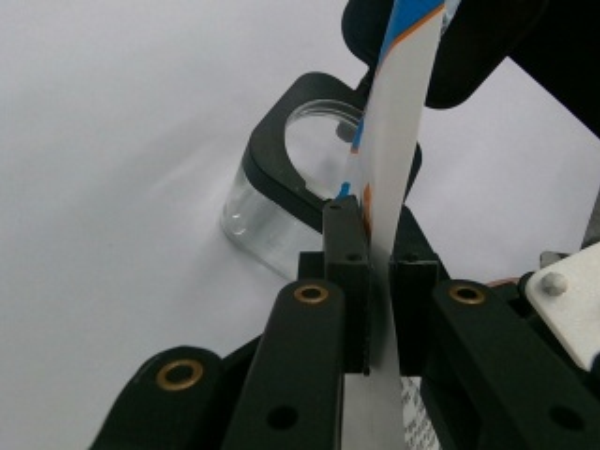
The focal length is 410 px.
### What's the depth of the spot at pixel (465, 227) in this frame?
Depth: 0.303 m.

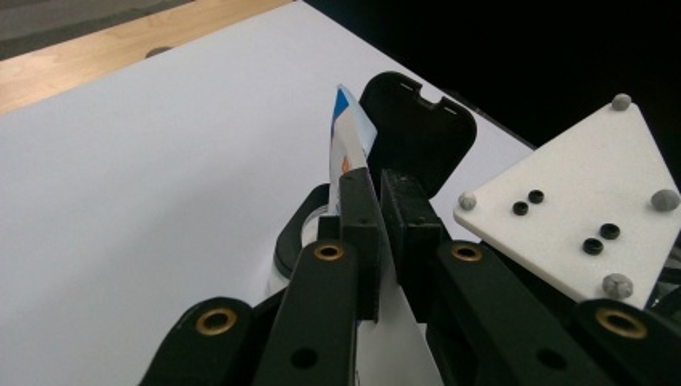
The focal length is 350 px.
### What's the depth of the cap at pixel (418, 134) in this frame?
Depth: 0.216 m.

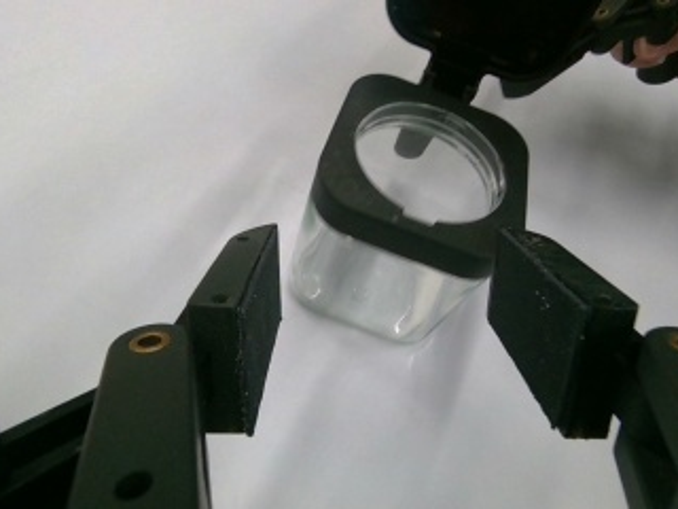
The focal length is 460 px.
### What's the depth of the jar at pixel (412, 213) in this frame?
Depth: 0.147 m.

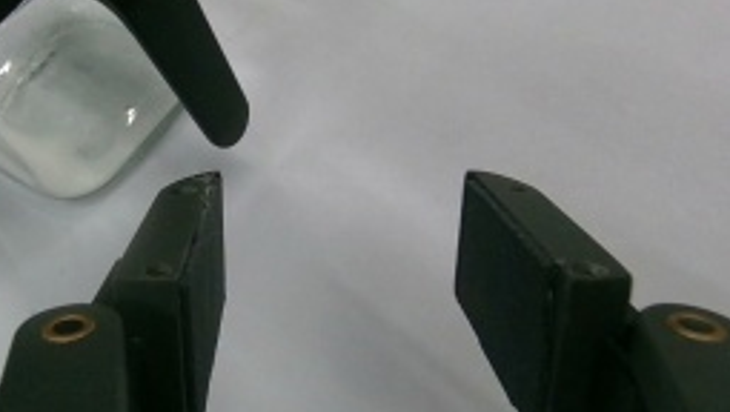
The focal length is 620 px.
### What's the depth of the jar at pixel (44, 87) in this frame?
Depth: 0.204 m.

